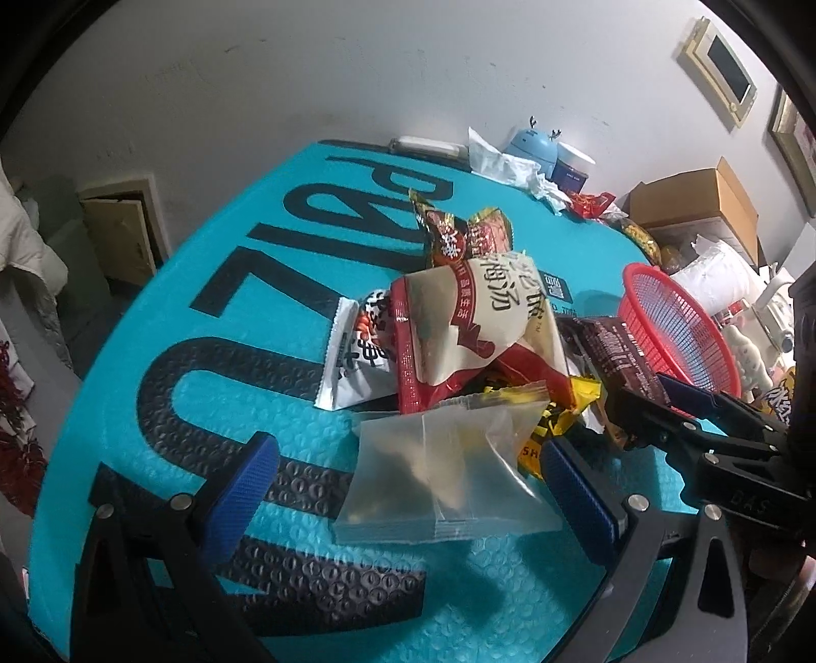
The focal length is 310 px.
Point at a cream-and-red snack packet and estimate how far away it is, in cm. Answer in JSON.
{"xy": [463, 316], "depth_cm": 13.0}
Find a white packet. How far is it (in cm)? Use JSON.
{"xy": [358, 369], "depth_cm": 15.2}
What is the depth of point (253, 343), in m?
0.17
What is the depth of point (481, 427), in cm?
10.3
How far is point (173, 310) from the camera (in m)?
0.17
